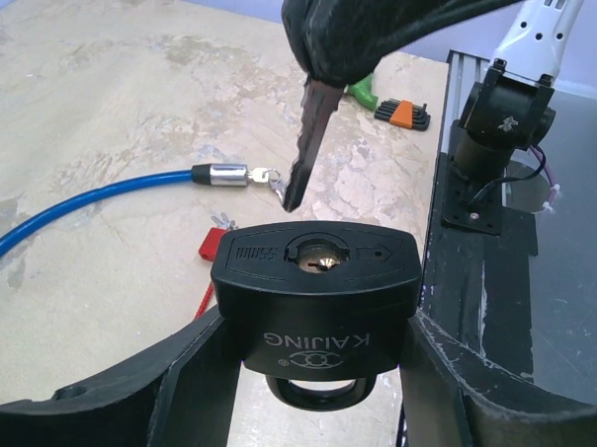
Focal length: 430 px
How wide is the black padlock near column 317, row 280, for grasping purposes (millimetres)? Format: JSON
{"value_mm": 53}
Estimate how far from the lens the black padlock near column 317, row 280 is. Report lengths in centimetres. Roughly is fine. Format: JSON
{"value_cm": 11}
